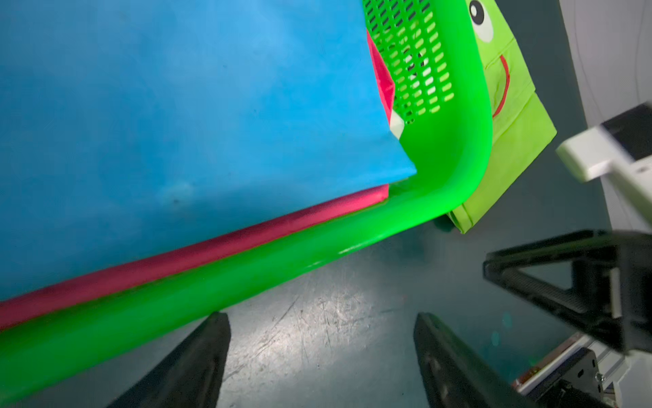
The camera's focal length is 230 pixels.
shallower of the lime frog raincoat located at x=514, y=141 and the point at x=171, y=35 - The point at x=171, y=35.
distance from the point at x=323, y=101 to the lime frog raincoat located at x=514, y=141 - 310mm.
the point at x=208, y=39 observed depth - 107mm.
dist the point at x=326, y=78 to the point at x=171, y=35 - 74mm.
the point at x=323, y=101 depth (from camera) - 125mm.
